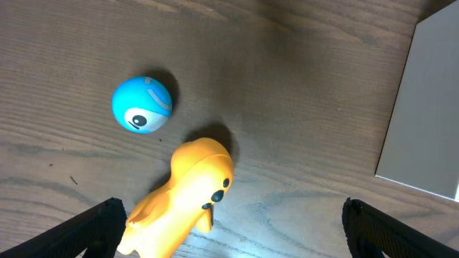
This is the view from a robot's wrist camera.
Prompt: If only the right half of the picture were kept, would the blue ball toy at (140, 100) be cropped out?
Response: yes

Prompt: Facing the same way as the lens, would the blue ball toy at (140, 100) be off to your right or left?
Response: left

